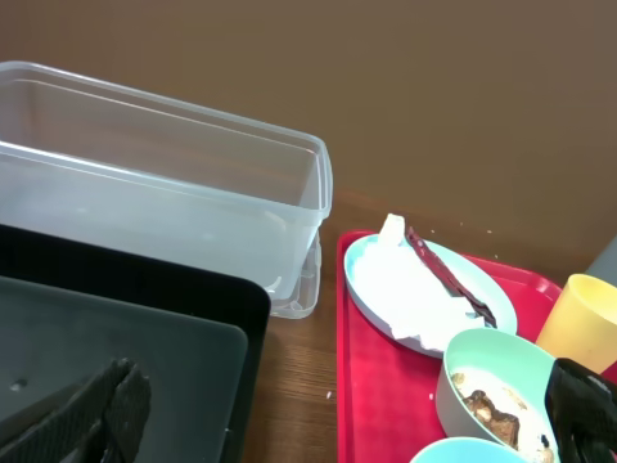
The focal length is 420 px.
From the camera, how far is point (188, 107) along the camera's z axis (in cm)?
44.8

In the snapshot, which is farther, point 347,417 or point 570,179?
point 570,179

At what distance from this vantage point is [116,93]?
443 mm

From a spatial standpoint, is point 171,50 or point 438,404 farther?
point 171,50

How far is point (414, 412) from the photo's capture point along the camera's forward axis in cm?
30.3

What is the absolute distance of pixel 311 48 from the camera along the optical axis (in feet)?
1.747

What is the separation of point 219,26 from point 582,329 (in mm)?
520

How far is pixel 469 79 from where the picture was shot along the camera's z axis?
1.772ft

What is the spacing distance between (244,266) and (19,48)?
44.5 cm

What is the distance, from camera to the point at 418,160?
0.598m

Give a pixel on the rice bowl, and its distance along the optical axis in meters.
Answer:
[495,378], 0.332 meters

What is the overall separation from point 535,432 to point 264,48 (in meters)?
0.505

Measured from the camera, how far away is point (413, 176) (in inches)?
24.06

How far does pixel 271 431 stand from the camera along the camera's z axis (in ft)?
0.886

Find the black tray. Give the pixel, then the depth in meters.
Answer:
[64,336], 0.293 meters

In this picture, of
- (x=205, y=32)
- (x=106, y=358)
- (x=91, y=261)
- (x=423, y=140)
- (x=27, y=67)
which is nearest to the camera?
(x=106, y=358)

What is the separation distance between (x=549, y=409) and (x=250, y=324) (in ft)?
0.863

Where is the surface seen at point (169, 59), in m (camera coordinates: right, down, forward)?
(-0.176, -0.219, 0.548)

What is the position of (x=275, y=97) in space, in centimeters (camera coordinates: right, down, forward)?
(-4.3, -18.0, 56.5)
